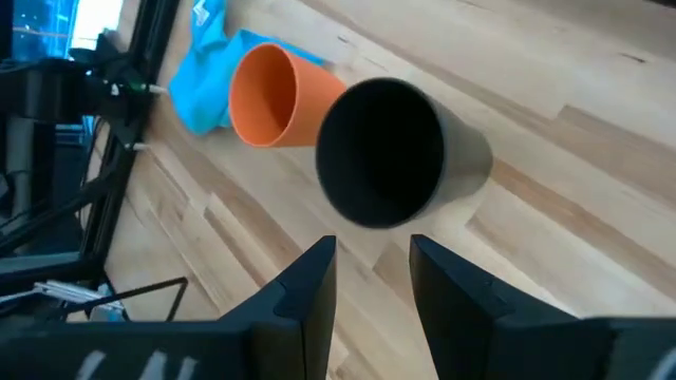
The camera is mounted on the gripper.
> What is the remaining forward travel for the fingers to reach the black cup seen at (386, 153) in inches? Just the number.
5.3
> How far across, left or right, is the black cup seen at (386, 153) from the jaws in inches? Just the number. Use signs: + is right.
0.7
